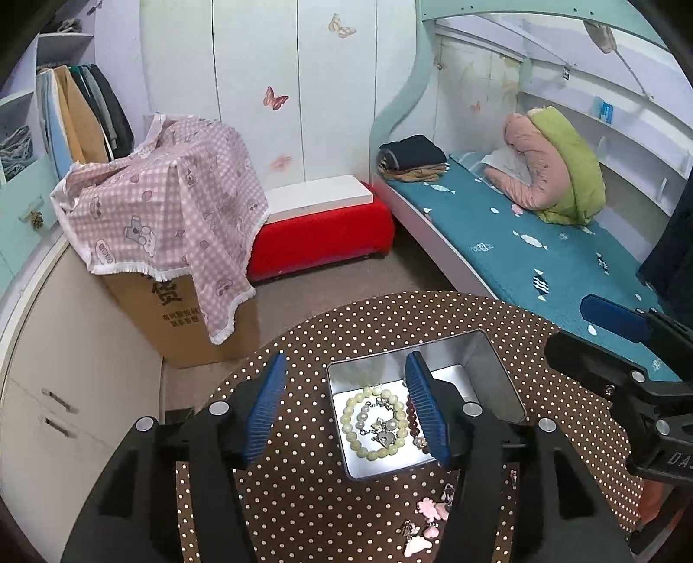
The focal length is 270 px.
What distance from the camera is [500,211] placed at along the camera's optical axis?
3.565 feet

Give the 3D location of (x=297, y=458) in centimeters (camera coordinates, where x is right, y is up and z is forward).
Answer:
(-4.6, -15.3, 20.7)

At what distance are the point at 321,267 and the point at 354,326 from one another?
1.17m

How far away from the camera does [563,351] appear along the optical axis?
8.9 centimetres

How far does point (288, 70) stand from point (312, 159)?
20.55 inches

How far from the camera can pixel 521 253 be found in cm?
86.4

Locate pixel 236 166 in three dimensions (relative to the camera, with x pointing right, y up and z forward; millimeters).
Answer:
(-469, 522, 969)

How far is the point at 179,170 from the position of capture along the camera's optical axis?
51.3 centimetres

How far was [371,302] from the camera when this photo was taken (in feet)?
1.10

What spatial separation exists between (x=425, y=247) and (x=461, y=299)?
0.84 meters

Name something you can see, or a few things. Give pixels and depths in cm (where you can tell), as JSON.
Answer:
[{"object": "teal cover", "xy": [520, 243], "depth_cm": 91.2}, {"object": "metal tin", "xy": [498, 373], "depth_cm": 19.6}, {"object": "red bench", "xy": [321, 236], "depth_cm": 125.6}, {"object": "silver heart-charm chain", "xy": [381, 427]}, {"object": "pink checked cloth", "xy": [169, 208], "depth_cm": 54.3}]

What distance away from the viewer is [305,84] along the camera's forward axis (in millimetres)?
1023

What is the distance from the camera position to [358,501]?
0.583 ft

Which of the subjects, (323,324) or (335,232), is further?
(335,232)

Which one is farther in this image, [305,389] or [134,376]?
[134,376]

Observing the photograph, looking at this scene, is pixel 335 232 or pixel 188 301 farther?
pixel 335 232

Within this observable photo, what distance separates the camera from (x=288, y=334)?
306mm

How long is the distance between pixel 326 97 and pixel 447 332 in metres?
1.32
